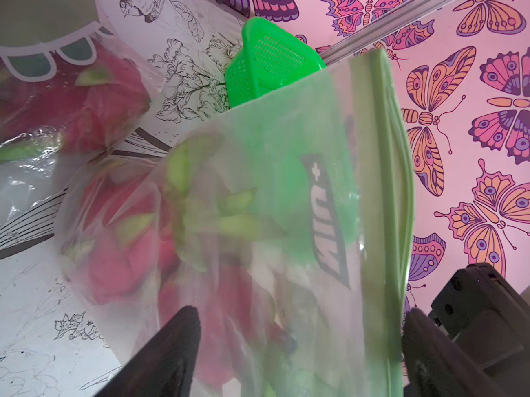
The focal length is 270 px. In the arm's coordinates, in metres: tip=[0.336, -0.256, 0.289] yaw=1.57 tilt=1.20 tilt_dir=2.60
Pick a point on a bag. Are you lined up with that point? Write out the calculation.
Bag: at (40, 90)
Where the gripper would land if lowered straight down: (55, 317)
Error right in the picture ≈ -0.078 m
Error up in the picture ≈ 0.139 m
Picture right, in the arm's axes = (cos(yaw), sin(yaw)) = (cos(1.57), sin(1.57)) = (0.001, 1.000)
Picture up, in the arm's axes = (-sin(yaw), cos(yaw)) = (-1.000, 0.001)
Move = error right × picture right + error up × picture up = -0.078 × (0.001, 1.000) + 0.139 × (-1.000, 0.001) = (-0.139, -0.078) m
New position = tip + move = (0.336, -0.256) + (-0.139, -0.078) = (0.197, -0.334) m
Length of the move = √((-0.139)² + (-0.078)²) = 0.159 m
Lined up (within 0.02 m)? 0.159 ≥ 0.02, so no
